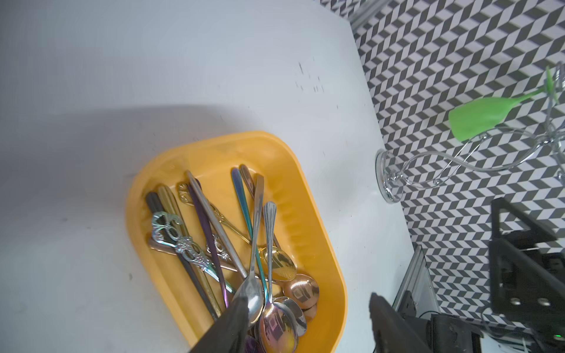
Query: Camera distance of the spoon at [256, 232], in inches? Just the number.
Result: 9.9
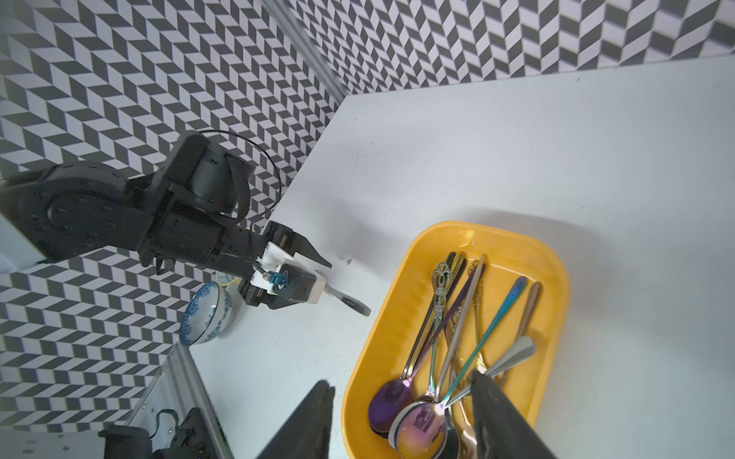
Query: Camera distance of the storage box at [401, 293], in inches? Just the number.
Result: 12.0
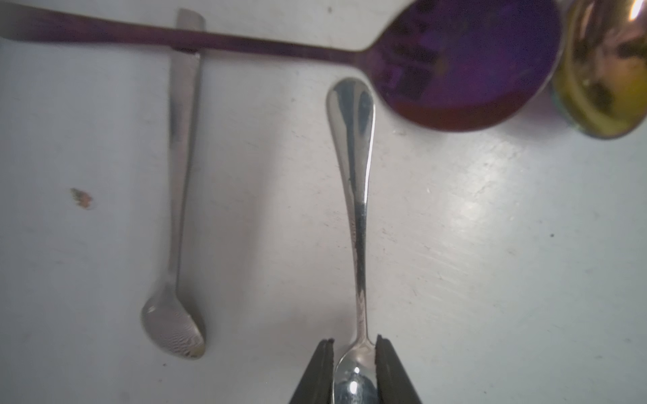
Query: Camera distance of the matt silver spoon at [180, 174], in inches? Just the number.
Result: 4.2
